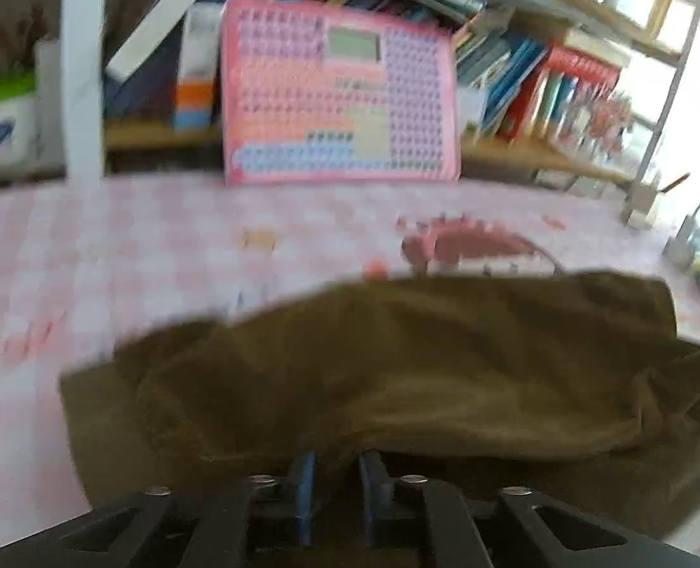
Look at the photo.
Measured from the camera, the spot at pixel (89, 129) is 41.8 centimeters away.
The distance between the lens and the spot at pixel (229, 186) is 46.9 centimeters.
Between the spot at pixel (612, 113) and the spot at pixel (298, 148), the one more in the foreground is the spot at pixel (298, 148).
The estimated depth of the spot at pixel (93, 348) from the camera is 25.8 centimeters.
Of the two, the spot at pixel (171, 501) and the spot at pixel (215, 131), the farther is the spot at pixel (215, 131).
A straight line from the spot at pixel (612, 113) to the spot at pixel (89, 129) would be 80.9 centimeters long.
